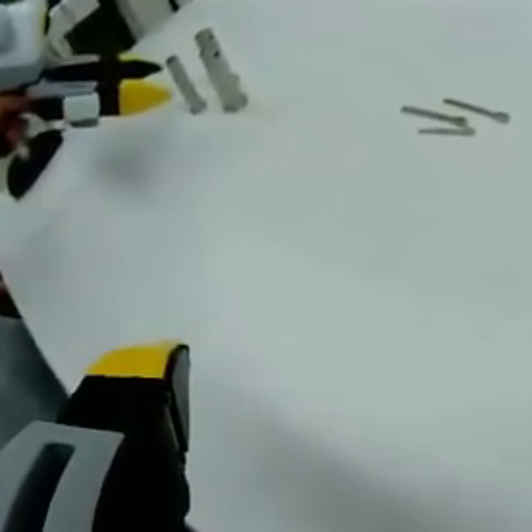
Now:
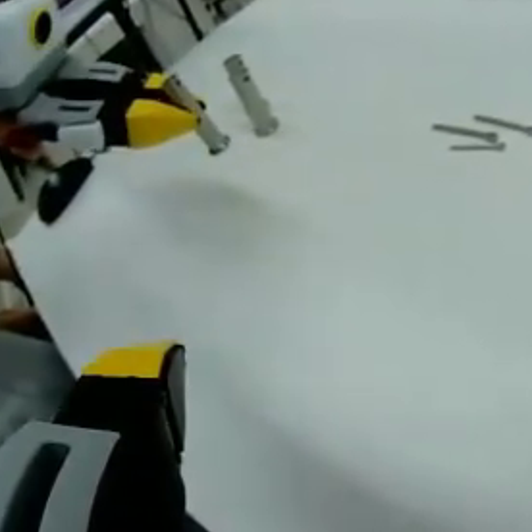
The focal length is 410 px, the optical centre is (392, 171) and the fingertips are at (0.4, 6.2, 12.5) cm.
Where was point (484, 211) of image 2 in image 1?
[453, 196]
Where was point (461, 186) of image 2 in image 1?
[435, 171]
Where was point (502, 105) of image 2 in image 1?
[475, 90]
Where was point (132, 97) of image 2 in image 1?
[121, 76]
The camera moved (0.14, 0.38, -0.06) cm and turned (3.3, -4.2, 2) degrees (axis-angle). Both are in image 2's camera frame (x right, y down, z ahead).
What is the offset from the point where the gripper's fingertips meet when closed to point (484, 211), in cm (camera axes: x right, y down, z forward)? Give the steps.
In image 1: (453, 196)
Lens distortion: small
With the camera's turn undone = (453, 196) rotated by (-3.3, 4.2, -2) degrees = (486, 218)
Parallax in y = 218 − 211 = 7 px, too small to triangulate
Depth by eye ≈ 24.7 cm
Right of the camera ≈ 5.7 cm
Down from the camera ≈ 2.4 cm
Offset = (right, down, depth) − fingertips = (5.7, 2.4, 24.7) − (0.4, 6.2, 12.5) = (5.3, -3.8, 12.2) cm
Between the fingers? no
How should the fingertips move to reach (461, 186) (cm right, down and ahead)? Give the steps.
In image 1: (435, 171)
Lens distortion: small
With the camera's turn undone = (435, 171) rotated by (-3.3, 4.2, -2) degrees = (466, 193)
Parallax in y = 193 − 186 = 7 px, too small to triangulate
Depth by eye ≈ 26.6 cm
Right of the camera = (x − centre x) × depth ÷ focal length = (461 − 392) × 26.6 ÷ 410 = 4.5 cm
Down from the camera = (y − centre y) × depth ÷ focal length = (186 − 171) × 26.6 ÷ 410 = 1.0 cm
Offset = (right, down, depth) − fingertips = (4.5, 1.0, 26.6) − (0.4, 6.2, 12.5) = (4.1, -5.2, 14.1) cm
Between the fingers? no
